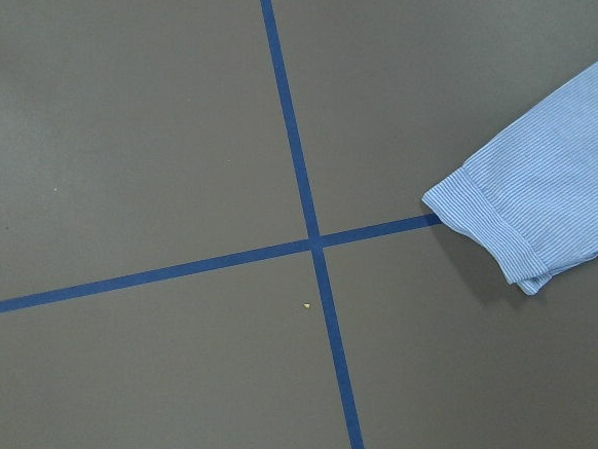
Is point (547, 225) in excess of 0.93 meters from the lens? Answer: no
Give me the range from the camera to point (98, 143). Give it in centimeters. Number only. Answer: 43.5
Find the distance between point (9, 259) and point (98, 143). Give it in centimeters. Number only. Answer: 13.0
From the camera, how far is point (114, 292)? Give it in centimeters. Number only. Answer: 41.1
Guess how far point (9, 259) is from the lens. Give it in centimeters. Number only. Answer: 42.1
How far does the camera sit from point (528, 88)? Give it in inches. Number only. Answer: 16.5
